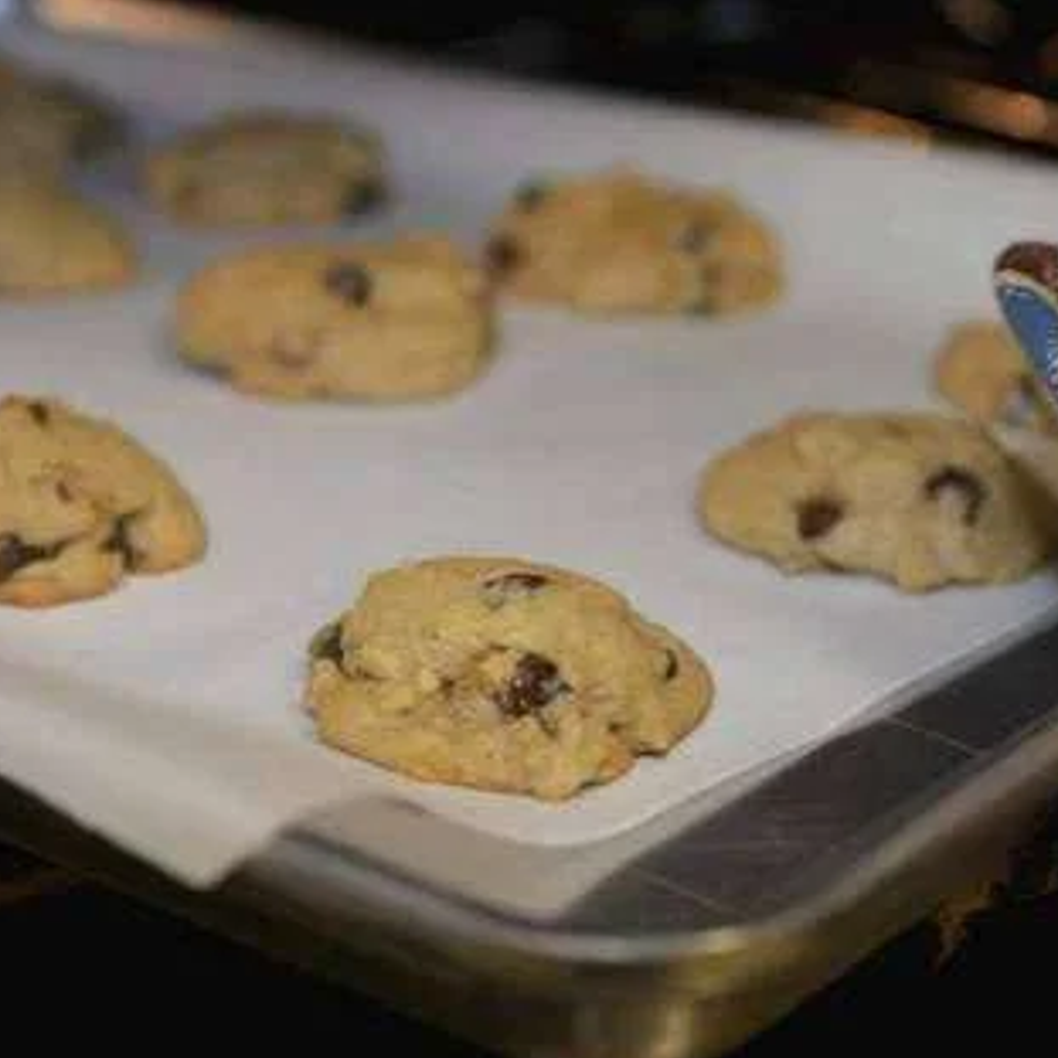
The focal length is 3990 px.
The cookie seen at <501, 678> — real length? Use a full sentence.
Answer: The longest visible dimension of the cookie seen at <501, 678> is 6.8 centimetres.
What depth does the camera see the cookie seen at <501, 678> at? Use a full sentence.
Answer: Along the camera's viewing axis, the cookie seen at <501, 678> is 67.1 centimetres out.
